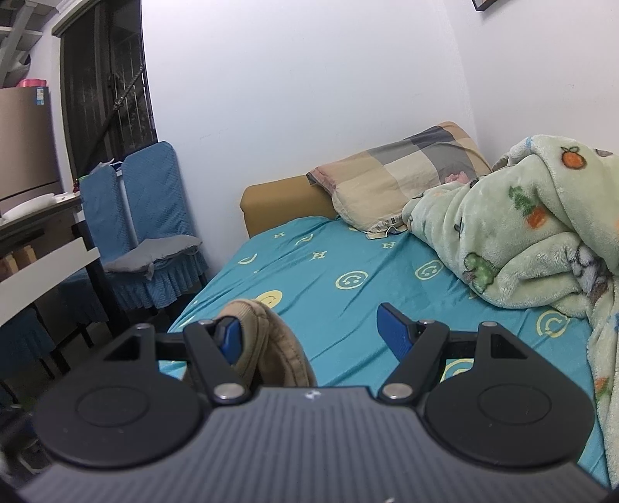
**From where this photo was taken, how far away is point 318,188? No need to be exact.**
1127 millimeters

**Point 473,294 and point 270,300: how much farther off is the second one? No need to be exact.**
138 millimeters

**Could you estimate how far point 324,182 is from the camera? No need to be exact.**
1051 millimeters

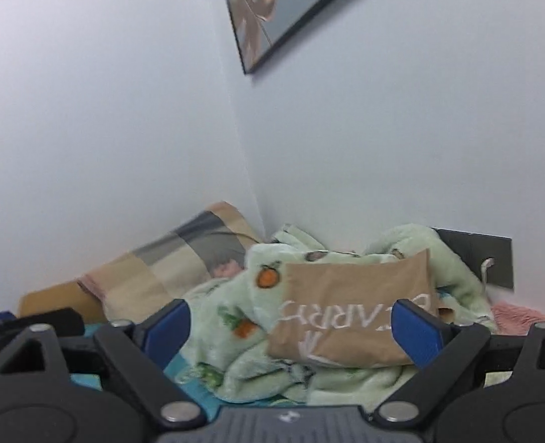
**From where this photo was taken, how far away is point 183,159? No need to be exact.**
1483 millimeters

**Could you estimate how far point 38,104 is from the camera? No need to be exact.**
1268 millimeters

